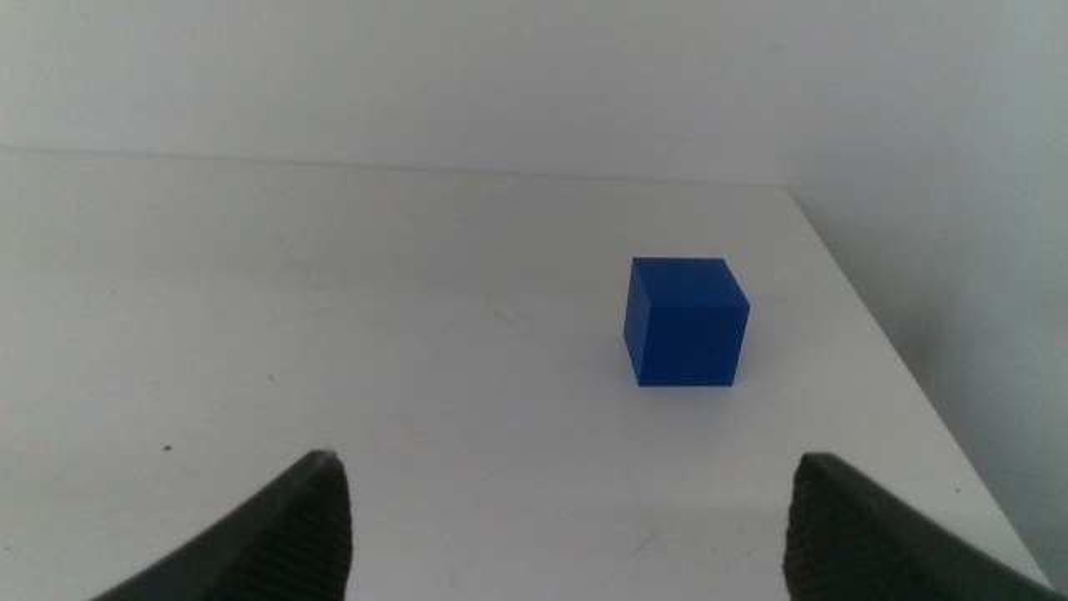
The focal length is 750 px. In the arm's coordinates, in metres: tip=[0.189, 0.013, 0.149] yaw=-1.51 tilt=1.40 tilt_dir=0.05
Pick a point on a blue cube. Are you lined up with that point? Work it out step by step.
Blue cube: pixel (688, 306)
Where the gripper would land, going straight down: below the image
Error right in the image ≈ 0.077 m
Error up in the image ≈ 0.237 m
Image right, in the arm's axes = (cos(yaw), sin(yaw)) = (cos(-1.51), sin(-1.51)) = (0.061, -0.998)
Image up, in the arm's axes = (-sin(yaw), cos(yaw)) = (0.998, 0.061)
Move = error right × image right + error up × image up = 0.077 × (0.061, -0.998) + 0.237 × (0.998, 0.061) = (0.241, -0.062) m
Goal = tip + move = (0.189, 0.013) + (0.241, -0.062) = (0.430, -0.049) m
Distance to move = √(0.241² + (-0.062)²) = 0.249 m
Lined up (within 0.02 m)? 0.249 ≥ 0.02, so no
